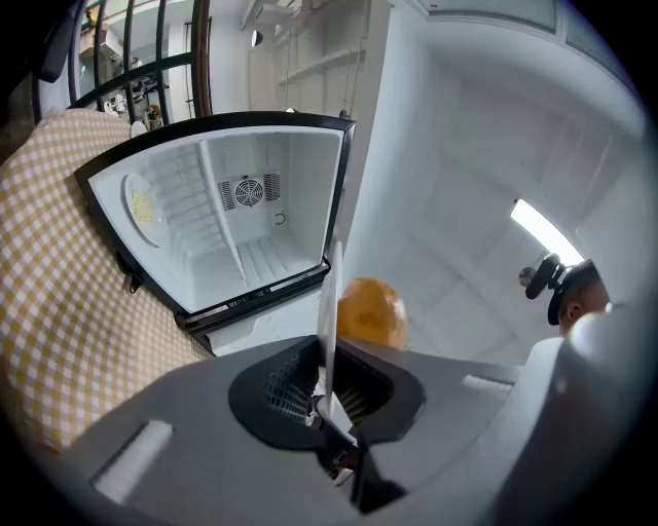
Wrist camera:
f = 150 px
**Does the surface at (315, 183) lie farther from the camera than the bun at (371, 313)?**
yes

**How far is the surface at (365, 146) from me, looking through this camera? No need to be exact.**
44 inches

**The surface at (247, 245) — depth? No need to be exact.**
20 inches

**What's farther from the viewpoint: the surface at (322, 144) or the surface at (332, 335)?**
the surface at (322, 144)

**Between the surface at (280, 250) and the surface at (276, 171), what's closest to the camera?**
the surface at (276, 171)

